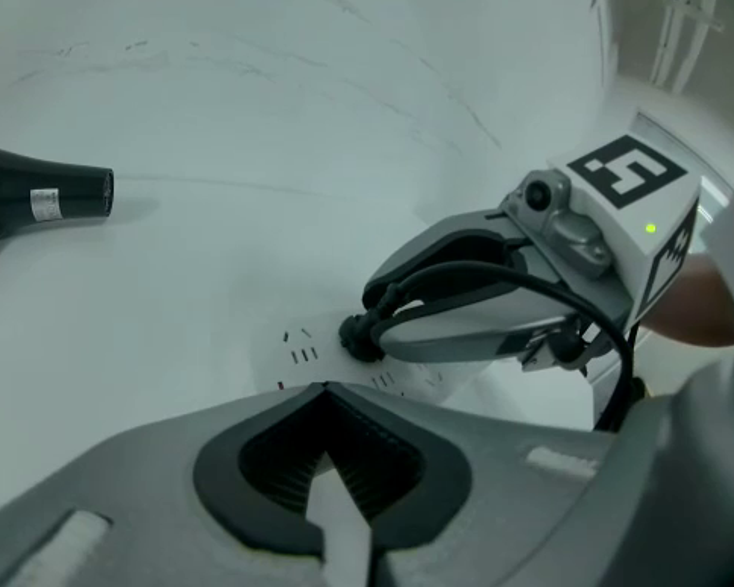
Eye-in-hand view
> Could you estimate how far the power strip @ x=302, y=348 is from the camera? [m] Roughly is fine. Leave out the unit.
0.13
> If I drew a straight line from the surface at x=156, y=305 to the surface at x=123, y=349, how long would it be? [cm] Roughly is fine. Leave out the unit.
4
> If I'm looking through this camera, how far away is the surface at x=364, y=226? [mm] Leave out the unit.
374
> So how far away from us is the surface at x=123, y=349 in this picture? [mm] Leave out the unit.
89
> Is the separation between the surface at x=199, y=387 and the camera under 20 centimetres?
yes
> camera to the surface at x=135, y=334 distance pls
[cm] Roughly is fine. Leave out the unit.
10
